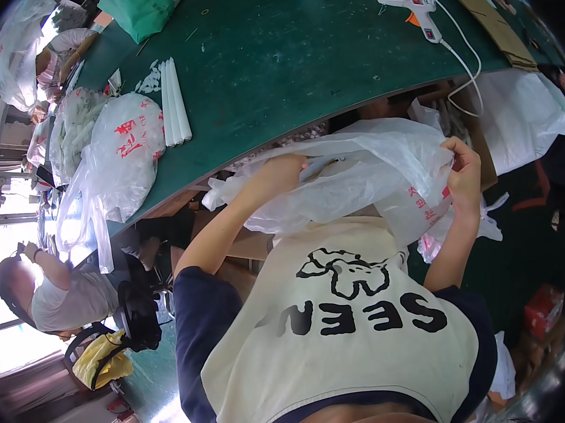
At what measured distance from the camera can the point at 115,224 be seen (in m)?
0.419

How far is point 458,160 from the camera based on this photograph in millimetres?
218

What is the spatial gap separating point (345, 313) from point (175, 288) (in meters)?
0.240

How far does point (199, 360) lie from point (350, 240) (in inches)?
13.76

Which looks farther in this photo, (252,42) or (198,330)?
(252,42)

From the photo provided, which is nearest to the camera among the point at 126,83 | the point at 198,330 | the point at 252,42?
the point at 198,330

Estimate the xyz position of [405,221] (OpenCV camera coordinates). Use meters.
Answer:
(0.213, 0.016, 0.332)

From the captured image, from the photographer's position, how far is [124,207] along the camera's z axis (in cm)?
37.2

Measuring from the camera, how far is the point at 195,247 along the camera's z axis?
0.310 metres

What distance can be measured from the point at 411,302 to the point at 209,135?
0.391 m

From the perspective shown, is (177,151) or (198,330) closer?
(198,330)

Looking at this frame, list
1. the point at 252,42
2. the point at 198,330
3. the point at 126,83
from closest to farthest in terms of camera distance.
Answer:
the point at 198,330 → the point at 252,42 → the point at 126,83

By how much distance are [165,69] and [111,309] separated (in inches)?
37.50

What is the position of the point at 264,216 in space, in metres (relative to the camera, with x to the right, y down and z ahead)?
(-0.030, 0.008, 0.375)

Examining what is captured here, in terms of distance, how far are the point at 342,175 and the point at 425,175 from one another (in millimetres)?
140

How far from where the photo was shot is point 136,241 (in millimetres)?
1086

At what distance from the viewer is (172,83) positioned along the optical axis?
363 millimetres

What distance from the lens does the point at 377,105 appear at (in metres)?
0.716

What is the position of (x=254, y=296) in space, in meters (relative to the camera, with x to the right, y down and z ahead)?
(-0.040, 0.120, 0.290)

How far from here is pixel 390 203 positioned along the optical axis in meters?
0.332

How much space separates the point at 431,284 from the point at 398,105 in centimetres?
61.3

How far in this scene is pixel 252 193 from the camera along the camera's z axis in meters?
0.317
